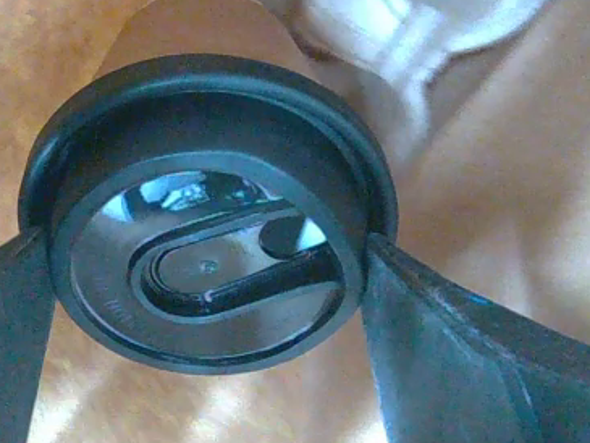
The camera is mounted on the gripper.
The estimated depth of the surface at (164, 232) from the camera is 12.7 centimeters.
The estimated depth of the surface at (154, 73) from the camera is 12.3 centimeters.
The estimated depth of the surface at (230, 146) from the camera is 11.6 centimeters.
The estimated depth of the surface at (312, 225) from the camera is 13.1 centimeters.
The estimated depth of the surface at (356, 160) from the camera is 13.8 centimeters.
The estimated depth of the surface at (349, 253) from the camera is 13.0 centimeters.
